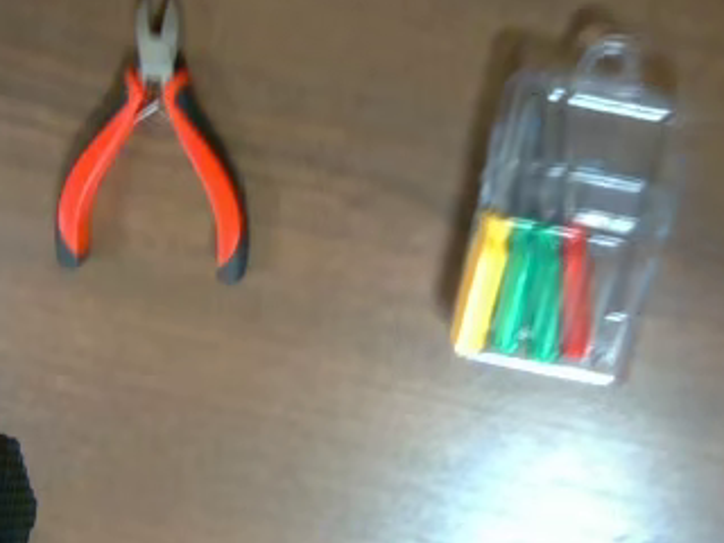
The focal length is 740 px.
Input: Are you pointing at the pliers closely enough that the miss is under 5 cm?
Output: nope
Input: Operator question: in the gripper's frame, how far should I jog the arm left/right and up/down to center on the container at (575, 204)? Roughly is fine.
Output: 7 cm to the right and 5 cm down
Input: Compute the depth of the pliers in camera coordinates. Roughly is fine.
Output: 28 cm
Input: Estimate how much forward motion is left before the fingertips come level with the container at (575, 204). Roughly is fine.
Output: 19 cm
